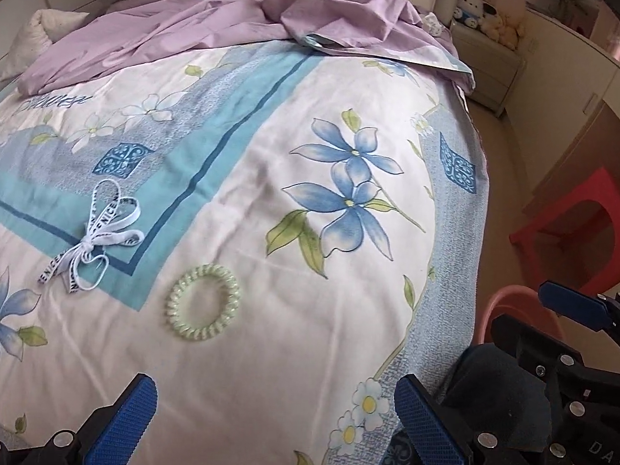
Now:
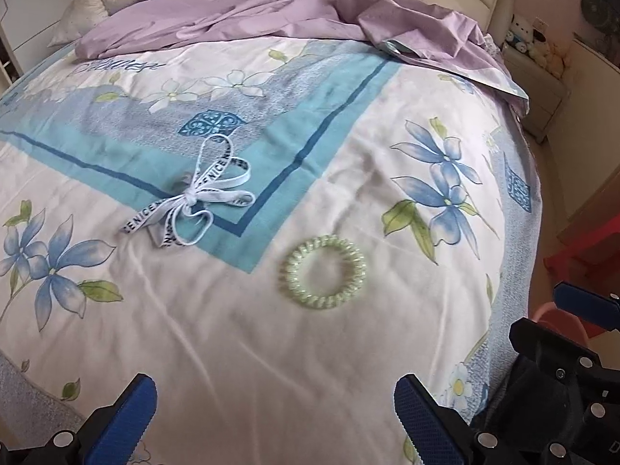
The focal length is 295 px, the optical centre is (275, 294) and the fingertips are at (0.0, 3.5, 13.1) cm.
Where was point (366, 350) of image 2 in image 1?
[242, 378]
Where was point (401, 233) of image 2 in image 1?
[286, 250]
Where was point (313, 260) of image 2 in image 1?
[194, 291]
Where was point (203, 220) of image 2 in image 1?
[102, 264]
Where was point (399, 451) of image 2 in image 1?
out of view
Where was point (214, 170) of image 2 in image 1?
[106, 214]
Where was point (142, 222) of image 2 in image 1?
[52, 273]
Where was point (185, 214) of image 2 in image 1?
[85, 261]
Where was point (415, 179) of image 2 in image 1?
[311, 185]
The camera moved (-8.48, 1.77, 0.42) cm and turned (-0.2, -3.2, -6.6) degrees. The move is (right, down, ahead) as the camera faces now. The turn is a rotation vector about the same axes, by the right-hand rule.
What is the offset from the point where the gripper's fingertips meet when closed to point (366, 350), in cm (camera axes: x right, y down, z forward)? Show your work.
Same point in image 1: (242, 378)
Lens distortion: small
Without the rotation = (242, 378) rotated by (0.2, 3.2, 6.6) degrees = (249, 373)
Disparity in x = 249 − 366 = -117 px
Pixels from centre = 249 − 275 = -26 px
Depth = (focal length × move right − pixels from centre × move ahead) ÷ disparity = (295 × (-8.48) − (-26) × 0.42) ÷ (-117) = (-2501.6 − (-10.92)) ÷ (-117) = -2490.68 ÷ (-117) = 21.3 cm
Right of the camera ≈ 6.9 cm
Down from the camera ≈ 4.2 cm
From the fingertips = (right, down, depth) − fingertips = (6.9, 4.2, 21.3) − (0.0, 3.5, 13.1) = (6.9, 0.7, 8.2) cm
If I closed now, would that point be between the fingertips? no
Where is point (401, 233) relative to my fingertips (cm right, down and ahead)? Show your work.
Same point in image 1: (286, 250)
Lens distortion: too large to triangulate
Depth ≈ 24.1 cm
Right of the camera ≈ 11.2 cm
Down from the camera ≈ -5.4 cm
From the fingertips = (right, down, depth) − fingertips = (11.2, -5.4, 24.1) − (0.0, 3.5, 13.1) = (11.2, -8.9, 11.0) cm
If I closed now, would that point be between the fingertips? no
